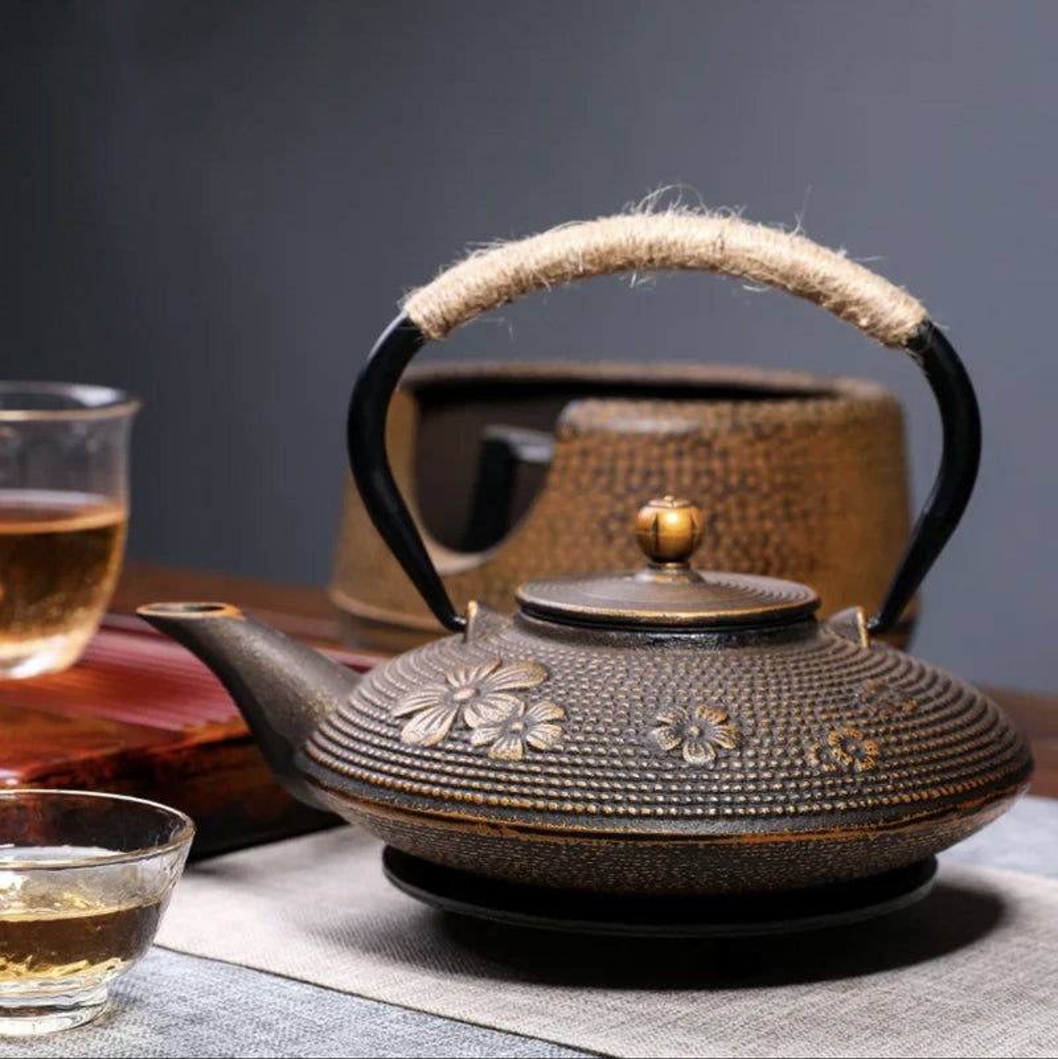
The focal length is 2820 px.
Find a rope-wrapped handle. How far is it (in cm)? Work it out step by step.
Pixel: (665, 254)
Opposite edges: (374, 349), (962, 365)
Size in pixels = sqrt((962 - 374)^2 + (365 - 349)^2) = 588 px
Physical size: about 14.4 cm
Distance = focal length * physical size / size in pixels = 2820 * 14.4 / 588 = 69.1 cm
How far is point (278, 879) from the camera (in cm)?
73.0
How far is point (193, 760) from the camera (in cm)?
74.1
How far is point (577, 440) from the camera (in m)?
0.906
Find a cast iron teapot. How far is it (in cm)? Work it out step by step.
Pixel: (636, 656)
Opposite edges: (154, 623), (974, 689)
Size in pixels = sqrt((974 - 154)^2 + (689 - 623)^2) = 823 px
Physical size: about 18.9 cm
Distance = focal length * physical size / size in pixels = 2820 * 18.9 / 823 = 64.8 cm
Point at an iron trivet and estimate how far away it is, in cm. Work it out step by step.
Pixel: (656, 910)
Opposite edges: (386, 874), (918, 898)
Size in pixels = sqrt((918 - 386)^2 + (898 - 874)^2) = 533 px
Physical size: about 12.2 cm
Distance = focal length * physical size / size in pixels = 2820 * 12.2 / 533 = 64.5 cm
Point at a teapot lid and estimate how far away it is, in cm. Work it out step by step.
Pixel: (668, 586)
Opposite edges: (523, 586), (816, 596)
Size in pixels = sqrt((816 - 523)^2 + (596 - 586)^2) = 293 px
Physical size: about 6.9 cm
Distance = focal length * physical size / size in pixels = 2820 * 6.9 / 293 = 66.4 cm
